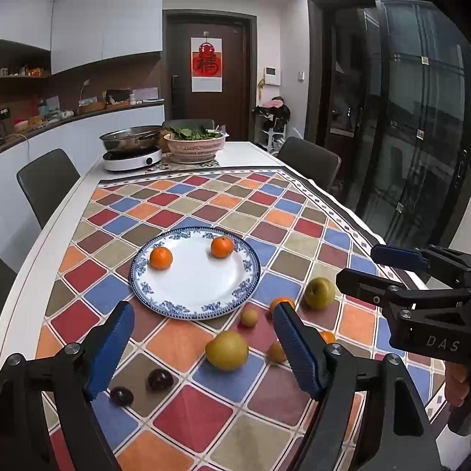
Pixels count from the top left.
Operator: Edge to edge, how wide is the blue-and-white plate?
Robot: My estimate is 8.7 in.
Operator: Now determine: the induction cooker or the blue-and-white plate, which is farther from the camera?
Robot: That's the induction cooker.
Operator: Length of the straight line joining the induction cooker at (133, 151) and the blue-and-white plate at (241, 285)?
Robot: Looks like 27.4 in.
